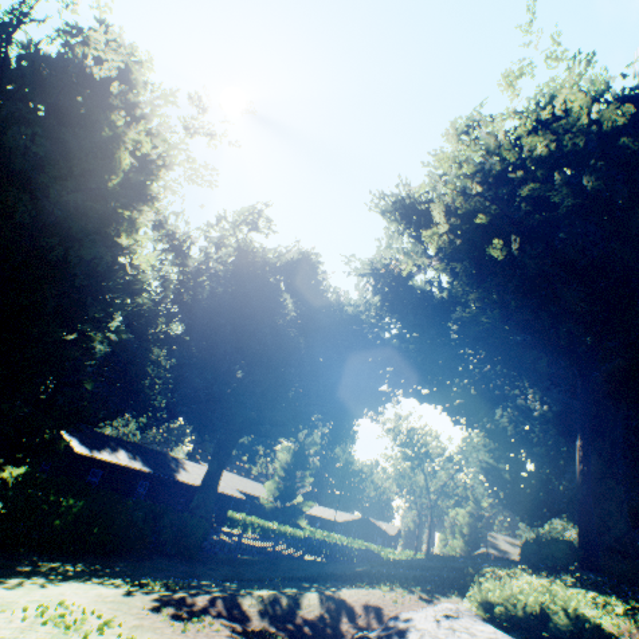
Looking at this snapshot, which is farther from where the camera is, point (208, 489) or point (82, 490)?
point (208, 489)

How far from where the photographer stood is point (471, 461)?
37.8m

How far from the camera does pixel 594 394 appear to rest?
2491 centimetres

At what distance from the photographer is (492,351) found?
22.6 meters

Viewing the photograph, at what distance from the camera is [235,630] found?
8.76m

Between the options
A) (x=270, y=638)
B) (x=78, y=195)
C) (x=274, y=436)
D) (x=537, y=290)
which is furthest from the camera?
(x=274, y=436)

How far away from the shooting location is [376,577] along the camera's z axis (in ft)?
44.9

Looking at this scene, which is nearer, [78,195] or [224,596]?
[224,596]

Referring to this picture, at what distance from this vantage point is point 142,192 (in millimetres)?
25462

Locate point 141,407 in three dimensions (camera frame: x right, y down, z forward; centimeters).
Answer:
(-1459, 732, 3657)

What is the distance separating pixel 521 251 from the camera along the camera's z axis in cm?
2366

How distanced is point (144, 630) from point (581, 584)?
12.0 meters

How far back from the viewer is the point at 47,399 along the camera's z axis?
21.3 m

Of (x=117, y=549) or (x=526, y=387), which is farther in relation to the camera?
(x=526, y=387)

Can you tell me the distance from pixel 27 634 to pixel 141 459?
124 feet

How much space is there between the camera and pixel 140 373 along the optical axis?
37024mm

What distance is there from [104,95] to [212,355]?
20.0 m

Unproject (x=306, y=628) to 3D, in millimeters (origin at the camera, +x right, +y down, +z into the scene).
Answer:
(-257, 6842, 9453)

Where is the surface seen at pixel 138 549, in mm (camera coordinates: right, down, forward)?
(-8608, 11096, 21178)

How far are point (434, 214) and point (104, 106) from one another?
18797mm

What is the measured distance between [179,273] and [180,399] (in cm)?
1131

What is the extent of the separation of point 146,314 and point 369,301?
1918 centimetres

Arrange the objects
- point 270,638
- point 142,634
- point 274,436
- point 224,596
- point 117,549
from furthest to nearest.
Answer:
1. point 274,436
2. point 117,549
3. point 224,596
4. point 270,638
5. point 142,634
